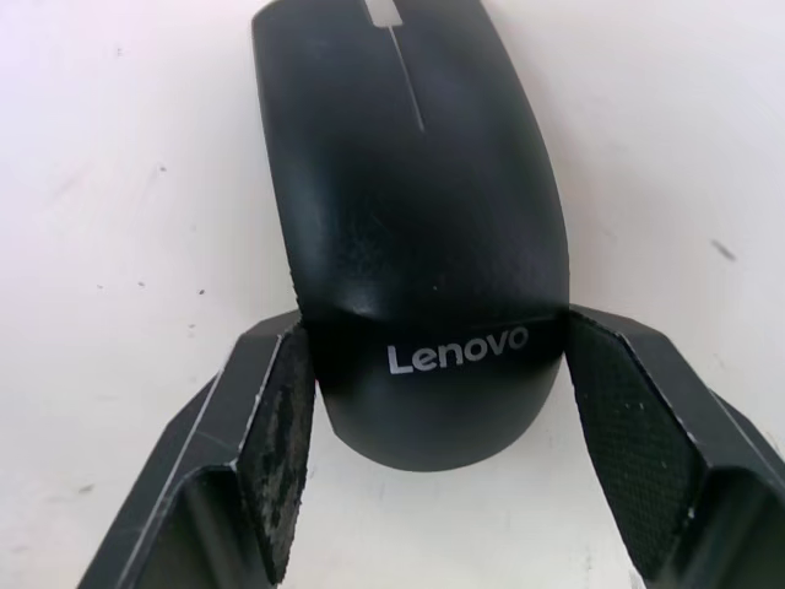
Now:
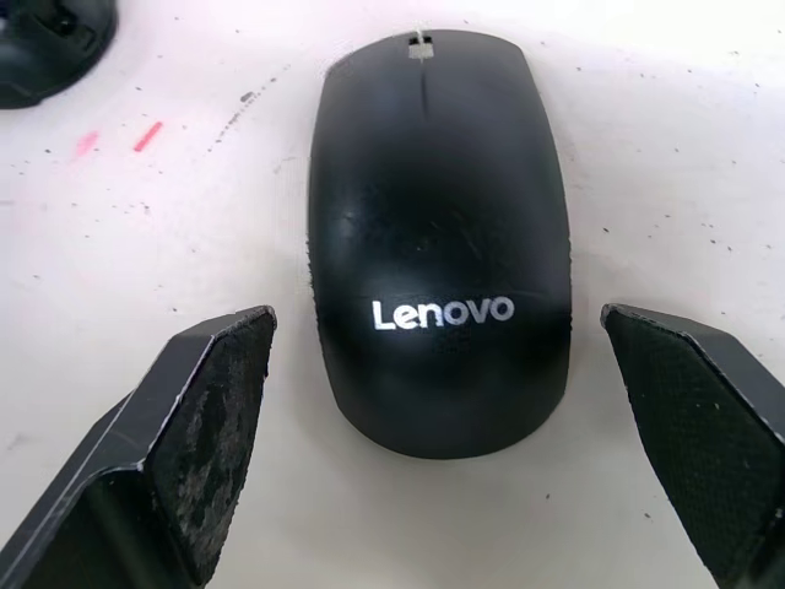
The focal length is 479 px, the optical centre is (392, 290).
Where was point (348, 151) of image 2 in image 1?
moved
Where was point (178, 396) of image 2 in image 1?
on the gripper
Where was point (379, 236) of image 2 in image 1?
moved
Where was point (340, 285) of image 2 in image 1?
moved
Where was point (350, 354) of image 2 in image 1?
moved
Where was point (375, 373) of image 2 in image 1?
moved
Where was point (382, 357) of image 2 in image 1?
moved
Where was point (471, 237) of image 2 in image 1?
moved
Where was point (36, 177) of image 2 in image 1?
out of view
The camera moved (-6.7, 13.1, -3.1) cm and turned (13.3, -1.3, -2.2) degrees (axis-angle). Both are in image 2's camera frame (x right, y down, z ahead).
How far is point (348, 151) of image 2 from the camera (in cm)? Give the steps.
Match in image 1: it moved, so can't triangulate
Depth by eye ≈ 10.6 cm
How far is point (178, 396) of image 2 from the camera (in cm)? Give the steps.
Match in image 1: it moves with the camera, so can't triangulate
Depth by eye ≈ 6.1 cm
